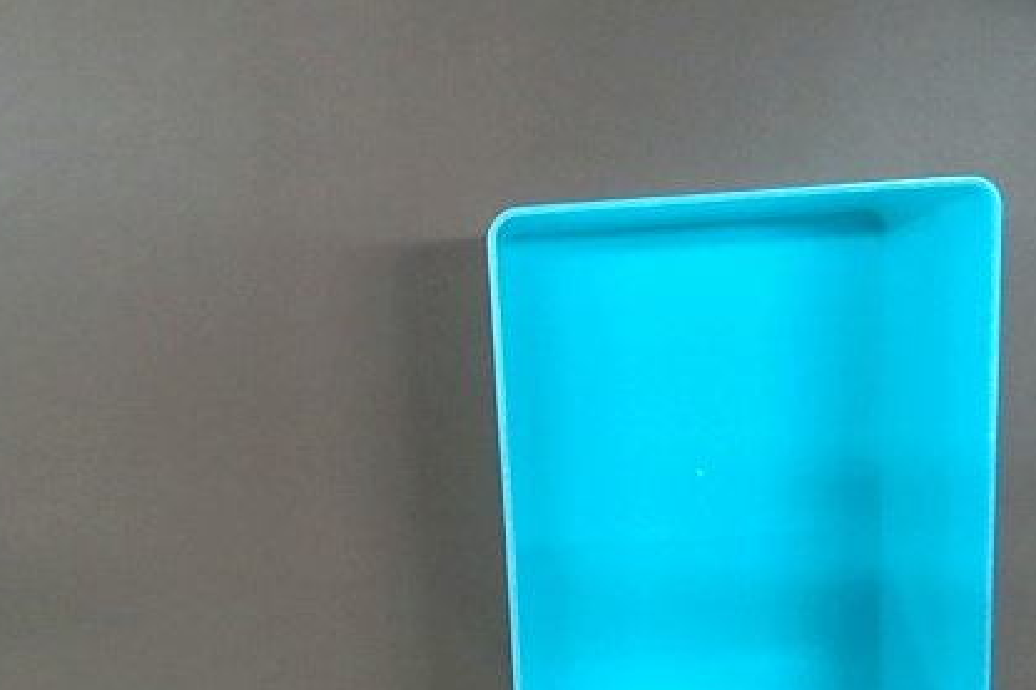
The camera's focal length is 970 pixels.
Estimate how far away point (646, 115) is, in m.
0.547
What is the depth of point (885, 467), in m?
0.571
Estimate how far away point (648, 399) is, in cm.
56.9
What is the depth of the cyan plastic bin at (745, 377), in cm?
51.3
